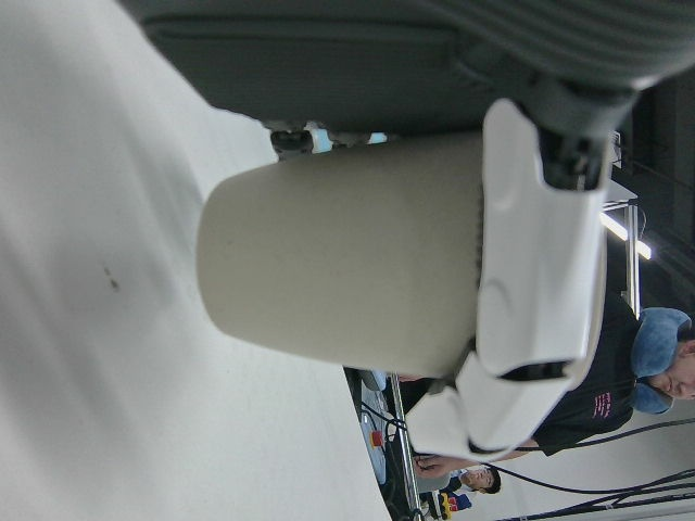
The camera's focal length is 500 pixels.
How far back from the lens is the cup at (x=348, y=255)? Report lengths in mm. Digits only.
114
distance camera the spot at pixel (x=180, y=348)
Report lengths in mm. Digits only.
229
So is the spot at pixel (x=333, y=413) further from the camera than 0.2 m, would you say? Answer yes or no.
Yes.
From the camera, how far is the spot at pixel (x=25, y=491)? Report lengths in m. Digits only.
0.134
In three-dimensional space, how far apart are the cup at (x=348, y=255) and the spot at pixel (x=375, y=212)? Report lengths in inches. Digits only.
0.5
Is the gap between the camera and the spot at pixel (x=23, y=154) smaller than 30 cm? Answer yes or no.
Yes.
